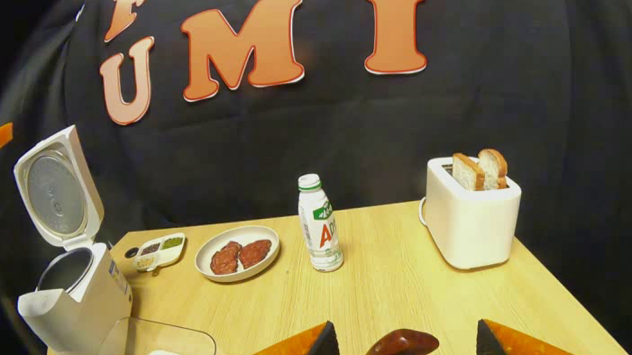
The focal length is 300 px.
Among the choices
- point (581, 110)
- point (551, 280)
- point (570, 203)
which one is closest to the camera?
point (551, 280)

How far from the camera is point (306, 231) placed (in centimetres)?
50.6

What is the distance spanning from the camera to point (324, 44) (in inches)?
27.68

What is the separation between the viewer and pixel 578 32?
0.491m

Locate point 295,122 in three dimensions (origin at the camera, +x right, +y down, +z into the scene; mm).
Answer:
(-62, -167, 788)

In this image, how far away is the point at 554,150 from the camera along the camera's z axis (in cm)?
68.0

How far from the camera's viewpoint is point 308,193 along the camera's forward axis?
49.2 cm

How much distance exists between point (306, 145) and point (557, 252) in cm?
89.4

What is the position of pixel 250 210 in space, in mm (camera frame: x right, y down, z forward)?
(-211, 111, 900)

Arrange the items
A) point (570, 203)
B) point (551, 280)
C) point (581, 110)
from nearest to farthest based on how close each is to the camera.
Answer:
point (551, 280) < point (581, 110) < point (570, 203)

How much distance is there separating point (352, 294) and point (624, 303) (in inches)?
30.64

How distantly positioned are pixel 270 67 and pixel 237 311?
656 mm

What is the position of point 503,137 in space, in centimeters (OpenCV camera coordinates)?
(53.1, -14.5, 71.0)

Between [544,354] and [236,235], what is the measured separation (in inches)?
28.08

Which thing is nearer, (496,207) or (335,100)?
(496,207)

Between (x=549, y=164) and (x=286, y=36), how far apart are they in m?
0.903

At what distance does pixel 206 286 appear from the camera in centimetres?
54.8

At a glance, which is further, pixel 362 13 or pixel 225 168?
pixel 225 168

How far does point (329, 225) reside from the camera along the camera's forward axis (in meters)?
0.504

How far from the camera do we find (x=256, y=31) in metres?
0.709

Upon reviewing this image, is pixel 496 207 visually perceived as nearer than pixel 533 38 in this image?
Yes

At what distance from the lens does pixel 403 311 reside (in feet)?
1.231

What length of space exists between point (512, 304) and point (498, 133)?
590 mm
